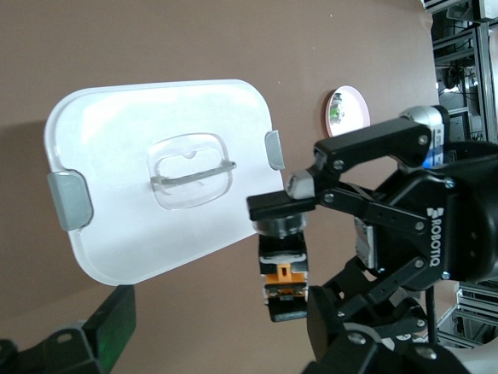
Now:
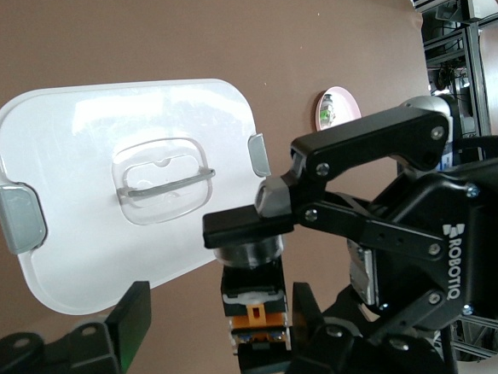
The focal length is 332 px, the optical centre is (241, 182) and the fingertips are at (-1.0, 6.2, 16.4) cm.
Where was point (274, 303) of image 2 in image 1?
[298, 264]
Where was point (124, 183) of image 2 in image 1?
[156, 172]
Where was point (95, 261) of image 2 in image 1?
[133, 240]
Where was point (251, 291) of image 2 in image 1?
[282, 254]
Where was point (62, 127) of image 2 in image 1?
[106, 122]
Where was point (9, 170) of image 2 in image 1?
[63, 158]
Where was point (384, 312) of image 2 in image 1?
[381, 275]
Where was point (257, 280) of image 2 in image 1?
[286, 246]
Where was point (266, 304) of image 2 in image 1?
[292, 264]
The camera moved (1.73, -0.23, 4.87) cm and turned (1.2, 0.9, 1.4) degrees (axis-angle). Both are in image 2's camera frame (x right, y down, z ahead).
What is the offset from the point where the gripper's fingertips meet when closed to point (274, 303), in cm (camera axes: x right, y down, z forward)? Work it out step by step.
In image 1: (298, 264)
Lens distortion: small
Corrected for the turn = (298, 264) rotated by (-1.2, -0.9, -1.4) degrees = (295, 270)
Disparity in y = 270 − 303 = -33 px
Pixels from centre = 270 − 182 = 88 px
Depth = (focal length × move down − pixels from centre × move ahead) ÷ disparity = (332 × (-0.23) − 88 × 4.87) ÷ (-33) = (-76.36 − 428.56) ÷ (-33) = -504.92 ÷ (-33) = 15.3 cm
Right of the camera = (x − centre x) × depth ÷ focal length = (274 − 241) × 15.3 ÷ 332 = 1.5 cm
Down from the camera = (y − centre y) × depth ÷ focal length = (303 − 182) × 15.3 ÷ 332 = 5.6 cm
From the fingertips = (right, down, depth) − fingertips = (1.5, 5.6, 15.3) − (-1.0, 6.2, 16.4) = (2.5, -0.6, -1.1) cm
Would the fingertips close on that exact spot? maybe
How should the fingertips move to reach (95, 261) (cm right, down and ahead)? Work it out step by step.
In image 1: (133, 240)
Lens distortion: small
Corrected for the turn = (133, 240) rotated by (-1.2, -0.9, -1.4) degrees = (128, 250)
Disparity in x = 128 − 95 = 33 px
Pixels from centre = 128 − 241 = -113 px
Depth = (focal length × move right − pixels from centre × move ahead) ÷ disparity = (332 × 1.73 − (-113) × 4.87) ÷ 33 = (574.36 − (-550.31)) ÷ 33 = 1124.67 ÷ 33 = 34.1 cm
Right of the camera ≈ -15.1 cm
Down from the camera ≈ 8.2 cm
From the fingertips = (right, down, depth) − fingertips = (-15.1, 8.2, 34.1) − (-1.0, 6.2, 16.4) = (-14.1, 2.0, 17.7) cm
Would the fingertips close on that exact spot? no
